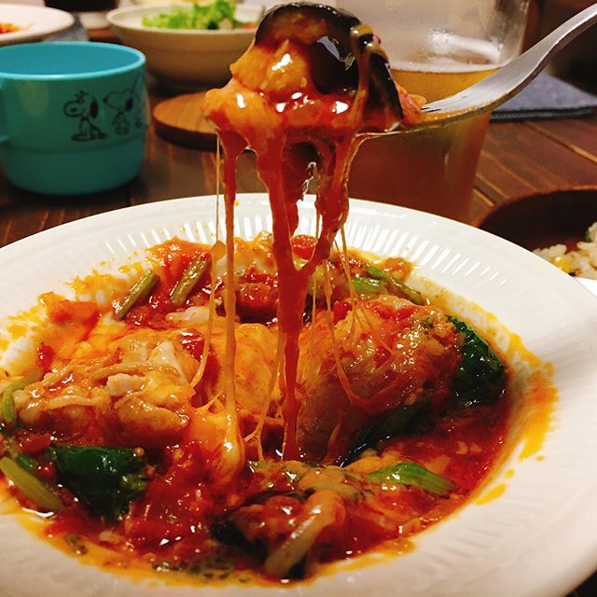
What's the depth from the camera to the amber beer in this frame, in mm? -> 470
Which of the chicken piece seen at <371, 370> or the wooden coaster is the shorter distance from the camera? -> chicken piece
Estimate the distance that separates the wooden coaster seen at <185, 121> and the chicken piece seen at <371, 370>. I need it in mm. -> 334
